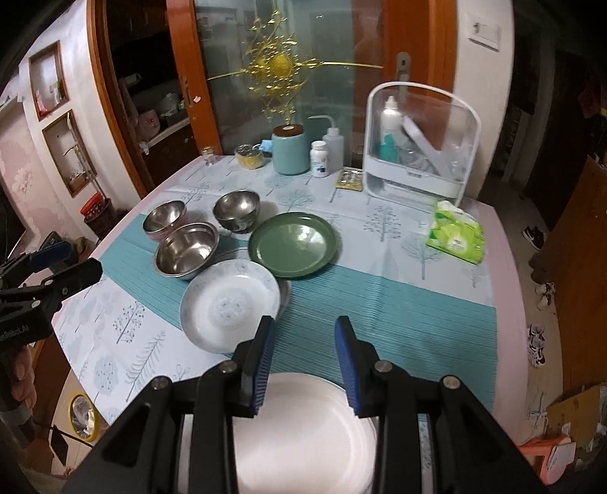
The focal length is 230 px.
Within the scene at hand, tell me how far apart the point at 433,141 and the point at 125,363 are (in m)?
0.837

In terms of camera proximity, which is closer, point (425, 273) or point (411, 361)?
point (411, 361)

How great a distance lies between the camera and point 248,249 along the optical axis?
1.456ft

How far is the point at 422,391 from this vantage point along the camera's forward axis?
65mm

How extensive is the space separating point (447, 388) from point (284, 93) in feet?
2.556

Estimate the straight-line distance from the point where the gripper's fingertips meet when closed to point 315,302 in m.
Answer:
0.257

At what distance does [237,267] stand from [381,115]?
1.437 feet

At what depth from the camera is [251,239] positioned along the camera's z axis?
18.16 inches

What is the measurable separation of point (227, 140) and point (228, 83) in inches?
9.55

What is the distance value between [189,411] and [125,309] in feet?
1.559

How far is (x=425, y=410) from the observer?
0.202ft

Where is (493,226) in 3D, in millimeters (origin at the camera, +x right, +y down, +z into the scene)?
(519, -96, 474)

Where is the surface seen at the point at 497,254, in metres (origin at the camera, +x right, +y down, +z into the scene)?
(0.461, -0.017, 0.413)

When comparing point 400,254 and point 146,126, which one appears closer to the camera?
point 400,254

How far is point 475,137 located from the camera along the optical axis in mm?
324

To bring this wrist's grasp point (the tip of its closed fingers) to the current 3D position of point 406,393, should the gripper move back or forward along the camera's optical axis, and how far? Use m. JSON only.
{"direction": "back", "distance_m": 0.067}

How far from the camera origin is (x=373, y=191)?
0.551 meters

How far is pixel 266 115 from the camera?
0.676m

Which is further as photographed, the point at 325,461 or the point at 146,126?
the point at 146,126

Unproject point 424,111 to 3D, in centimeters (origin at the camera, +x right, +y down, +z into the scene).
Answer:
(28.3, -35.5, 40.9)

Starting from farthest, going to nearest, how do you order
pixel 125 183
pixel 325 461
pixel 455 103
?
pixel 125 183
pixel 455 103
pixel 325 461

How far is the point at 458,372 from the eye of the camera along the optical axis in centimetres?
27.6

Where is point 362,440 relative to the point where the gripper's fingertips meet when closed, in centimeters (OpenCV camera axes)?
(7.3, 18.9, 9.3)

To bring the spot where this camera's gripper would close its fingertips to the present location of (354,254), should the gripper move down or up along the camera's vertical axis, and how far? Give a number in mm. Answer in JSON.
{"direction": "up", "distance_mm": 50}

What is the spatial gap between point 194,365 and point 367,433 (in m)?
0.276

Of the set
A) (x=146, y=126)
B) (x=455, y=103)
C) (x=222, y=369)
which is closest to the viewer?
(x=222, y=369)

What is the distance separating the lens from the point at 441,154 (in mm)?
401
